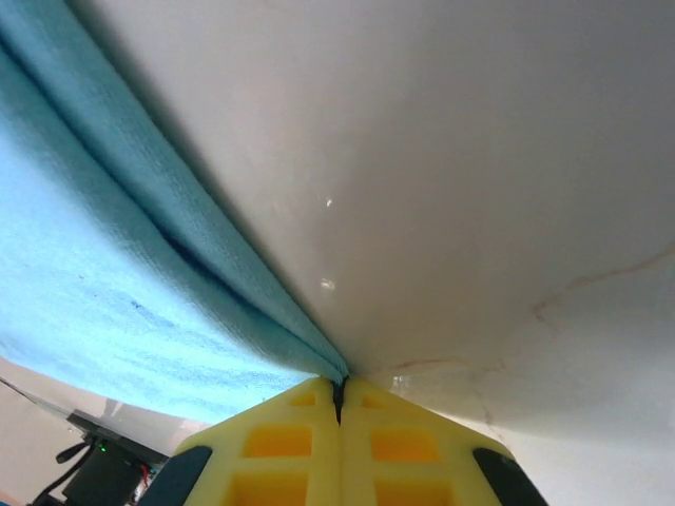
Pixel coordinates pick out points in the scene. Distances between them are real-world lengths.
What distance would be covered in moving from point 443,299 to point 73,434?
2.642ft

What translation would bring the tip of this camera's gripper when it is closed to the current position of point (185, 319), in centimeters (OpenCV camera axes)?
(-3.7, -1.8, 0.5)

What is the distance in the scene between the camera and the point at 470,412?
0.280 feet

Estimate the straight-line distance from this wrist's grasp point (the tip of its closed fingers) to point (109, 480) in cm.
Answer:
45.4

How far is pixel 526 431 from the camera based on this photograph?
0.08m

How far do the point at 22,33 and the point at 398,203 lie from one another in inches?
2.43

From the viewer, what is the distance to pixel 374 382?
0.09 meters

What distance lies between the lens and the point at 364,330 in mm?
80

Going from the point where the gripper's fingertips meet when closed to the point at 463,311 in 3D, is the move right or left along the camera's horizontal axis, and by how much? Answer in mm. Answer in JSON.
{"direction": "right", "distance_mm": 18}

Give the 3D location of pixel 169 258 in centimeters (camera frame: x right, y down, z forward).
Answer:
(-3.4, 0.1, 8.5)

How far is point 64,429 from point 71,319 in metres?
0.67

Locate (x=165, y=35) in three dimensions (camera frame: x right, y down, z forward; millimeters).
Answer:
(-22, -28, 52)

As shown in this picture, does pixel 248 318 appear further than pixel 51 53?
Yes

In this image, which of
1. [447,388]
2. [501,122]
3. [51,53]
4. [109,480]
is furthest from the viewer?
[109,480]

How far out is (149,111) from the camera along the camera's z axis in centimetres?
6.5

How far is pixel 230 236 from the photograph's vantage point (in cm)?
7.8

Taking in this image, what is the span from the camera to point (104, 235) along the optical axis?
84 mm

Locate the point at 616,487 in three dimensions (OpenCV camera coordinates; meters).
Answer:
(0.055, 0.046, 0.080)

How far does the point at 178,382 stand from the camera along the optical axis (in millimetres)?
137

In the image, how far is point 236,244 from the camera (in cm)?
7.8

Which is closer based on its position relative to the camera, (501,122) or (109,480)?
(501,122)

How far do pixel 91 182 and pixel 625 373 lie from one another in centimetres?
9.4

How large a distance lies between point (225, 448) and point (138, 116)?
0.05 meters

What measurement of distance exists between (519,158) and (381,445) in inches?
2.03

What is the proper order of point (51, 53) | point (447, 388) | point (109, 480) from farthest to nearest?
point (109, 480), point (447, 388), point (51, 53)

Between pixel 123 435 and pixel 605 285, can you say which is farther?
pixel 123 435

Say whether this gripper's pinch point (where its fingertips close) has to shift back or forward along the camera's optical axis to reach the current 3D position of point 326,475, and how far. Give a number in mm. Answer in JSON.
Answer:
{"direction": "back", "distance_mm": 38}
